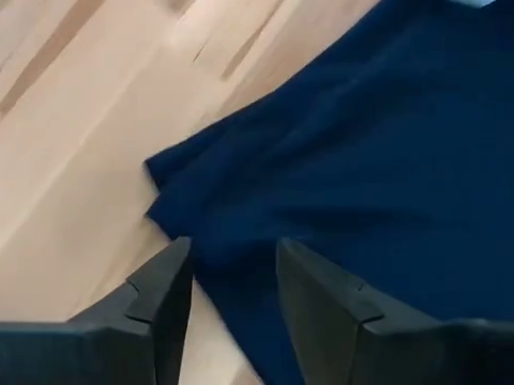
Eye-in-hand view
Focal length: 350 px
hmm, the dark navy cloth seen at (379, 164)... left of my hand or right? Reply in plain English.
Relative to the gripper, the dark navy cloth seen at (379, 164) is on the right.
Tell me the distance from the viewpoint to the dark navy cloth seen at (379, 164). I need it in cm. Reply in plain English.
Seen from the camera, the dark navy cloth seen at (379, 164) lies at a depth of 20.6 cm.
